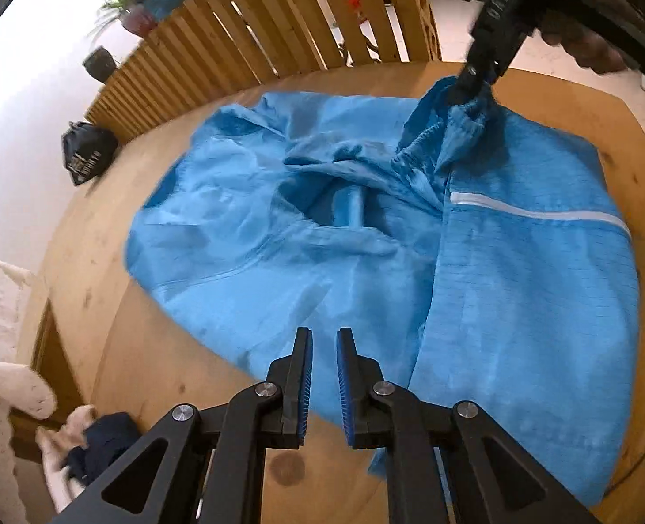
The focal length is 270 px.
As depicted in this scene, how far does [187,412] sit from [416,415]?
6.3 centimetres

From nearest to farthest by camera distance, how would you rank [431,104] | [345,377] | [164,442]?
[164,442]
[345,377]
[431,104]

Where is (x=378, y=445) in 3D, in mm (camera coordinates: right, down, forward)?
(16, 51, 62)

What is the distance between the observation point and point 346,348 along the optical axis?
0.097 metres

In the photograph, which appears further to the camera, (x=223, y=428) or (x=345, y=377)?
(x=345, y=377)

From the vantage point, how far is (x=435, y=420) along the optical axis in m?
0.062

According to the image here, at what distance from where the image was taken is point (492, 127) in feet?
0.557

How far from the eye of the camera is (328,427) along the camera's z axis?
0.535ft

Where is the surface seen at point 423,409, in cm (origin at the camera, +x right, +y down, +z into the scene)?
(2.9, 4.2, 6.6)

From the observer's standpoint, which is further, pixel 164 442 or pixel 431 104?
pixel 431 104

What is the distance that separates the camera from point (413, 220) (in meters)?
0.193

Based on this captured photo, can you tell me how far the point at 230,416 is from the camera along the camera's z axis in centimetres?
6.0

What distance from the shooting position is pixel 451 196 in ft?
0.548

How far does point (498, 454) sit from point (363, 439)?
0.038 m

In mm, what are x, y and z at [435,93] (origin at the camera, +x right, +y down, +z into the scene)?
(91, -135, 174)

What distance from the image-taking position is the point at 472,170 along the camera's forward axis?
0.169 meters

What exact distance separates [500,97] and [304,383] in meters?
0.356

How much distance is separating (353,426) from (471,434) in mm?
32

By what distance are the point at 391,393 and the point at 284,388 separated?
0.107 feet

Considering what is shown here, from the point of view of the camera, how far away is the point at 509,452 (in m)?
0.043

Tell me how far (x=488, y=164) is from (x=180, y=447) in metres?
0.230

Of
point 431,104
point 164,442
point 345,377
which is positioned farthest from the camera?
point 431,104
